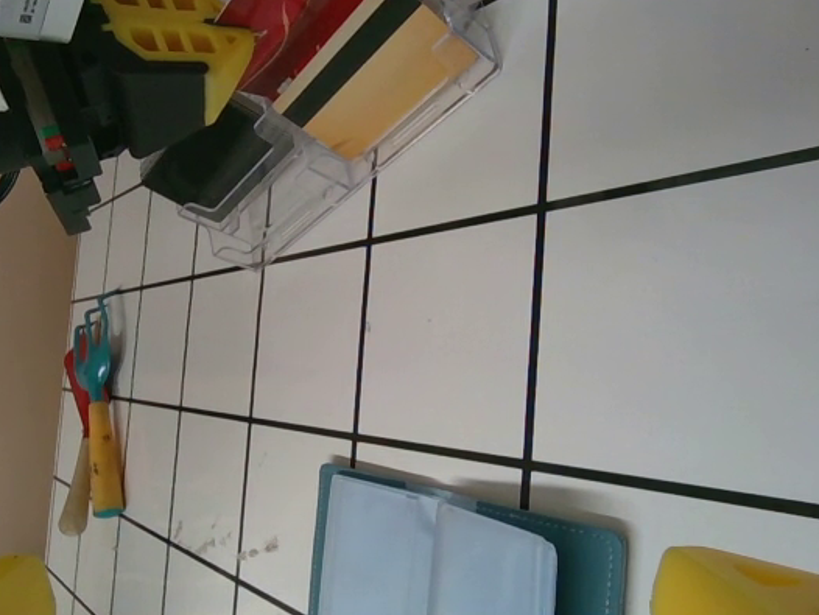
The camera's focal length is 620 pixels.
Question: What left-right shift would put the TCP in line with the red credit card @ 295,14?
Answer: Left: 20mm.

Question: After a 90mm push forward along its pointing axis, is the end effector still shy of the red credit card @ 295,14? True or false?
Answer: True.

